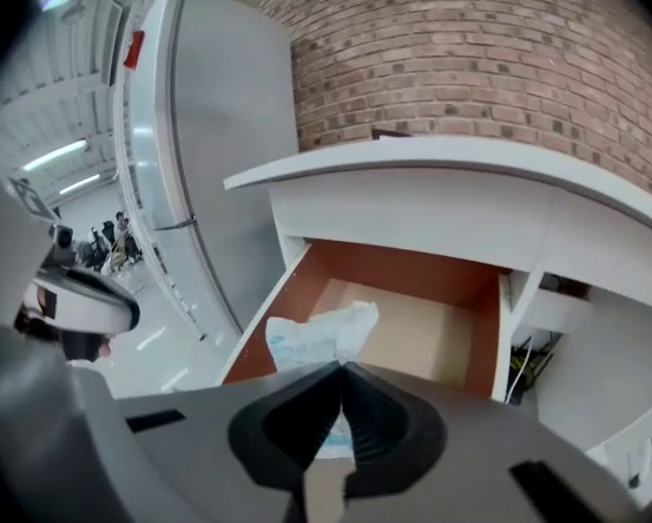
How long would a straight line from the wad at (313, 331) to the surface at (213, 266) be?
The distance is about 48.5 cm.

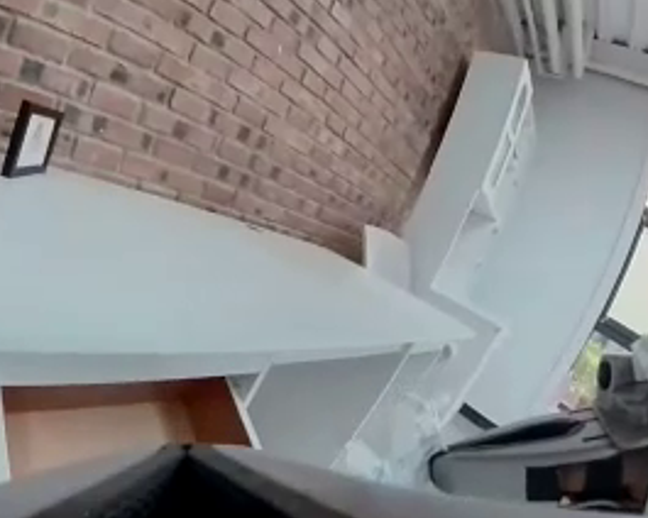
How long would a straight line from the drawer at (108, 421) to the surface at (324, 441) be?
The distance is about 69.0 cm.

